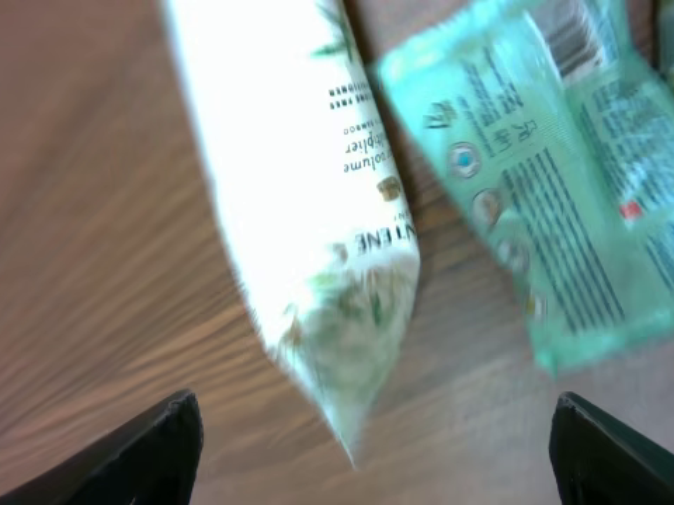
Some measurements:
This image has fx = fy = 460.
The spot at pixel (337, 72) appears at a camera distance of 15.3 cm.
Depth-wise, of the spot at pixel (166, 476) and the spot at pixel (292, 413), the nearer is the spot at pixel (166, 476).
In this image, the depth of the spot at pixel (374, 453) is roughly 23.1 cm.
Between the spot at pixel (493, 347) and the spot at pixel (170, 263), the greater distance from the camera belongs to the spot at pixel (170, 263).
